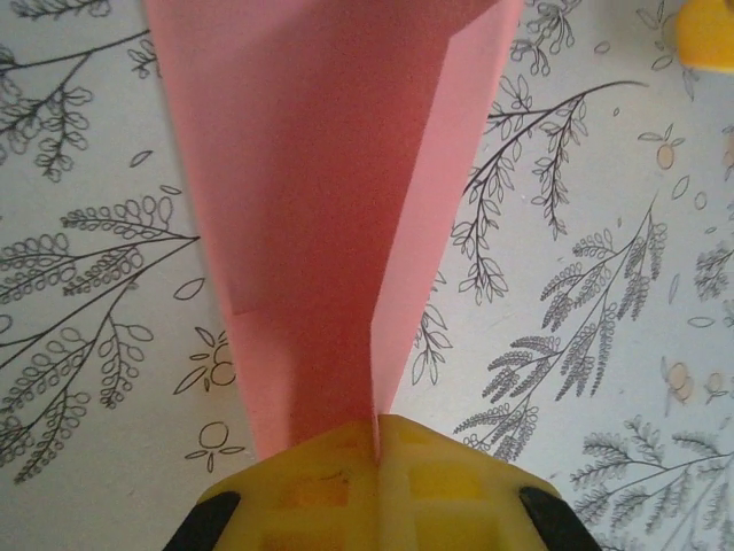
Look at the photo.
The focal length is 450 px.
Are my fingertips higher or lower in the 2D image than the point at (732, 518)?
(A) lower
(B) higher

B

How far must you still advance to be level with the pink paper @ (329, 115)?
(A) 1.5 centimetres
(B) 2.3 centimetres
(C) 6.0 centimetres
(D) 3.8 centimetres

D

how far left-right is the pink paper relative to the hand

Left by 1.1 centimetres

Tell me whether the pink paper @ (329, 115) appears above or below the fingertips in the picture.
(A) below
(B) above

B

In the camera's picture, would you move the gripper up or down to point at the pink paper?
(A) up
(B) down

A

